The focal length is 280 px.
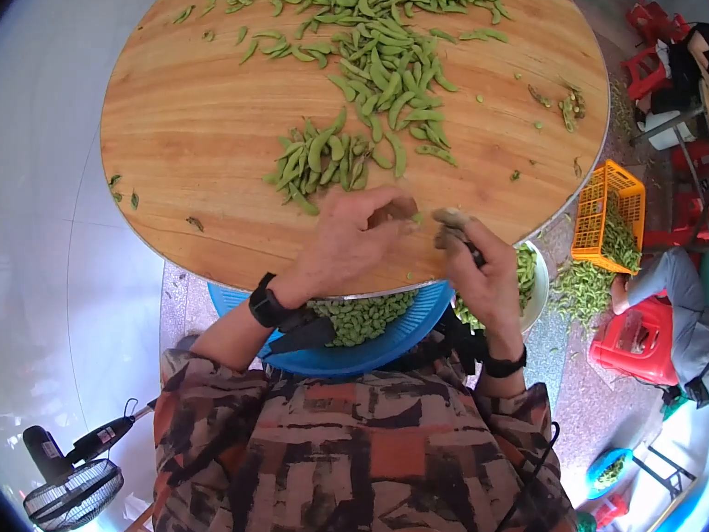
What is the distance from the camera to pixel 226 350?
28.0cm

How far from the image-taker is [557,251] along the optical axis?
3.374ft

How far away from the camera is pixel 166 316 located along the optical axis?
1205 mm

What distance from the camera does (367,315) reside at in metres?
0.483

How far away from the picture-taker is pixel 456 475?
18.8 cm

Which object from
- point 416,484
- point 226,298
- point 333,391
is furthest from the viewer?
point 226,298

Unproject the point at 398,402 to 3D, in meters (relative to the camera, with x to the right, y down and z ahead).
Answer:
(0.047, 0.151, 0.285)

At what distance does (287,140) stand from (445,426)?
1.275 feet

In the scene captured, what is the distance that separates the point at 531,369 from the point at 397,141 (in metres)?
1.207

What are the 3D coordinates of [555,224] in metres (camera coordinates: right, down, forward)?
(0.892, -0.178, 1.019)

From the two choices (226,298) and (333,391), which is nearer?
(333,391)

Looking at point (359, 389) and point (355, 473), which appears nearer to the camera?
point (355, 473)

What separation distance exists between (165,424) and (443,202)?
1.381 feet

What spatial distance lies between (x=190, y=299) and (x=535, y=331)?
5.181ft

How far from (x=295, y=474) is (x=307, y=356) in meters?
0.231

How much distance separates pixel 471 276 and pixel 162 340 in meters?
1.553

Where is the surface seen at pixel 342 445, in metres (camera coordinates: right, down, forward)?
(-0.013, 0.168, 0.228)

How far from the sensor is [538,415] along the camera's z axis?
0.289 m

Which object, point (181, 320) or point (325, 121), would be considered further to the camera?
point (181, 320)

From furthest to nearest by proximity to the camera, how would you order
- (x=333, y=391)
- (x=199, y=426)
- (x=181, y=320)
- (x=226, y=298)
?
(x=181, y=320) → (x=226, y=298) → (x=333, y=391) → (x=199, y=426)

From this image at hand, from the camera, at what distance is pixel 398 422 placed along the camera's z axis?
25.6cm

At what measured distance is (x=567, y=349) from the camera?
1.021 meters

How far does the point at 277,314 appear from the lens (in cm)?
27.3
